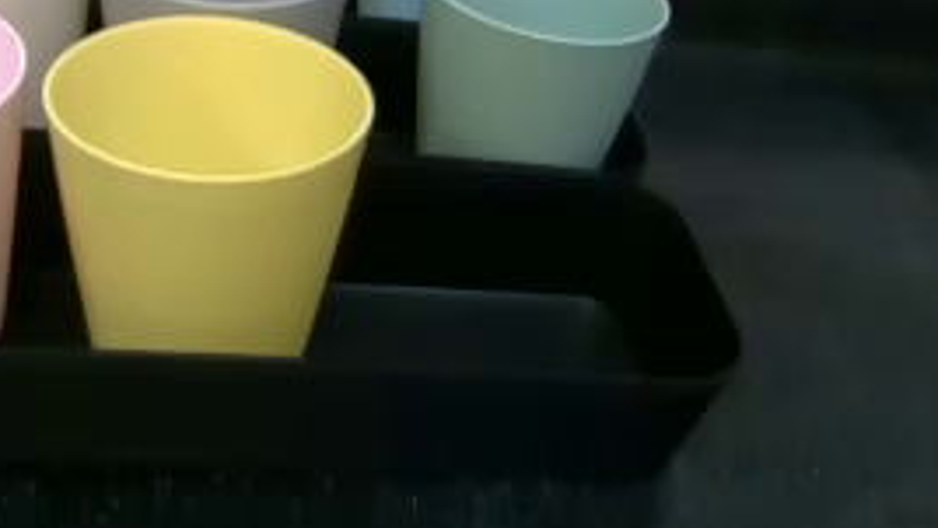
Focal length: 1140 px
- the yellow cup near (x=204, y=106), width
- 66mm wide.
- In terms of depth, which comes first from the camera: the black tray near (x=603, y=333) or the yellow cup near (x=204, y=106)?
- The yellow cup is closer.
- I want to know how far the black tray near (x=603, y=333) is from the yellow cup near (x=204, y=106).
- 145mm
